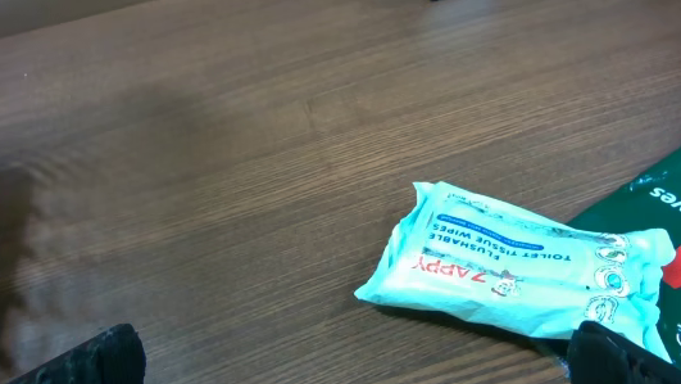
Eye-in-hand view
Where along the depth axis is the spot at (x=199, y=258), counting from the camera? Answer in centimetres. 24.7 cm
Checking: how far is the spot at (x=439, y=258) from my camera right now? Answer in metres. 0.185 m
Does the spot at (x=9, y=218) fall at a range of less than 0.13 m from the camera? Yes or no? no
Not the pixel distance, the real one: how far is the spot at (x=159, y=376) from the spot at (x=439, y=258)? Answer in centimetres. 14.6 cm
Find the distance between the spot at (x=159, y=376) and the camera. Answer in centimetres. 20.3 cm
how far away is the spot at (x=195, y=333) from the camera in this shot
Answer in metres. 0.216 m
